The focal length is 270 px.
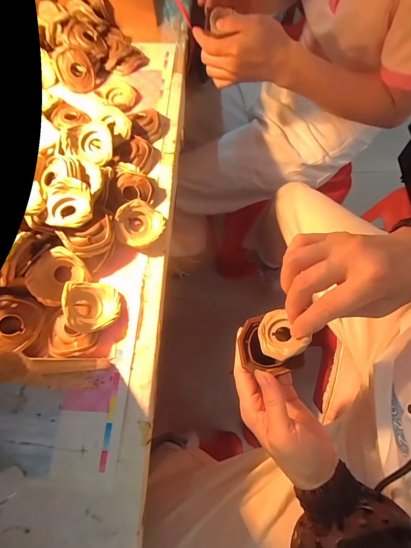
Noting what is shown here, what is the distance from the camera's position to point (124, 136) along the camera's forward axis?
12.13 inches

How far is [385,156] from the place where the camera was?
42.29 inches

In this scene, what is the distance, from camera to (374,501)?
229 mm

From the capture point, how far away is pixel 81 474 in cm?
21.6

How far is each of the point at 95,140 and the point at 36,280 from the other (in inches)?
6.54

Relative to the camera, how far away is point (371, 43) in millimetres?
363

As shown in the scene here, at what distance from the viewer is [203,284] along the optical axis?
3.335 feet

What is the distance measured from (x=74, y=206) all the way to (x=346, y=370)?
1.457ft

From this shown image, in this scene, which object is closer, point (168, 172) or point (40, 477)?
point (40, 477)

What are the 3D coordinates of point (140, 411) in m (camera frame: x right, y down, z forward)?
(-0.056, 0.118, 0.231)

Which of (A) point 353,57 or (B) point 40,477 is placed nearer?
(B) point 40,477

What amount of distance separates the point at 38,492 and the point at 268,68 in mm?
512

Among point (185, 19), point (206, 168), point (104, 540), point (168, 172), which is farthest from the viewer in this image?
point (206, 168)

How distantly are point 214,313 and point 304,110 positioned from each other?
68.6 centimetres

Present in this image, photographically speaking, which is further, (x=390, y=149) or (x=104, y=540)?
(x=390, y=149)

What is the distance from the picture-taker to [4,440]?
0.223 metres

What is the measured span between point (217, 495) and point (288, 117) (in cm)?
62.8

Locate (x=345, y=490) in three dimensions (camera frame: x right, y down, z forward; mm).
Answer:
(119, 184, 228)

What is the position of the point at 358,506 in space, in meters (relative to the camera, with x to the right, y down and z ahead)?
(0.128, 0.193, 0.223)

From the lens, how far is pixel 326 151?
53.2cm

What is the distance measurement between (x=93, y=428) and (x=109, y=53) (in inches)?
17.54

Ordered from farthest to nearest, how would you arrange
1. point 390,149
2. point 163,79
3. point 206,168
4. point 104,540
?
point 390,149 → point 206,168 → point 163,79 → point 104,540

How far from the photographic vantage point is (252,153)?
554mm
